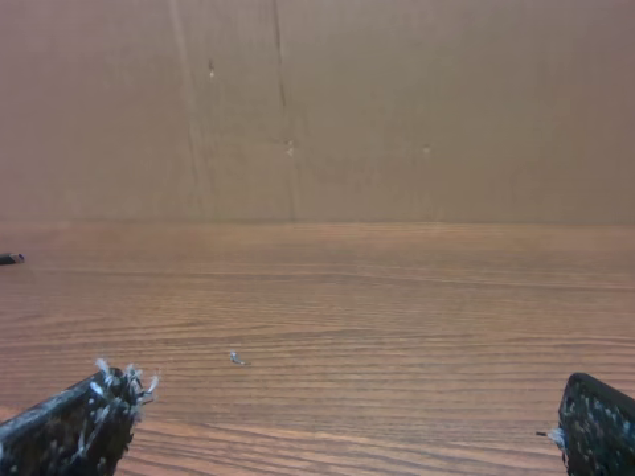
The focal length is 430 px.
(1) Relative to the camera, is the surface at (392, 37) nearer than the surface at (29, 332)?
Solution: No
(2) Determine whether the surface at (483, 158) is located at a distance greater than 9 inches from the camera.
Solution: Yes
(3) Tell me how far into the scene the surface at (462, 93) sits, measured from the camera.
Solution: 21.3 inches
